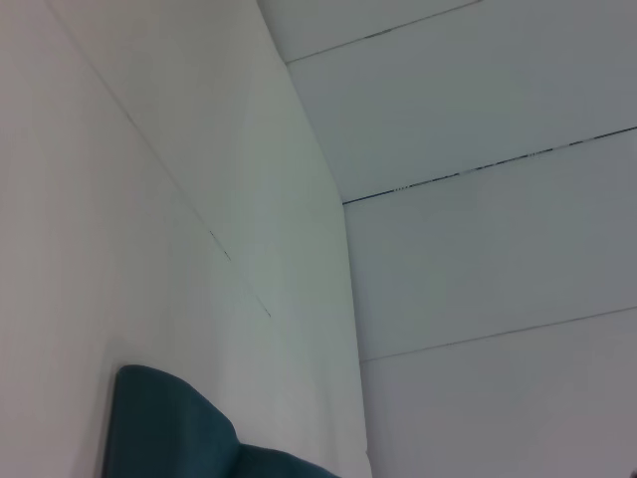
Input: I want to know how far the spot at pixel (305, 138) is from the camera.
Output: Roughly 44.0 inches.
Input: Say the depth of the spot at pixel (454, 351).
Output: I'd say 42.5 inches.
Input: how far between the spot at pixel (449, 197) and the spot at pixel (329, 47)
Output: About 16.1 inches apart.
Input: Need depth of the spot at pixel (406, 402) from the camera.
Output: The depth is 41.6 inches.
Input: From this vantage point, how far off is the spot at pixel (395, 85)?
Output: Estimated at 44.5 inches.
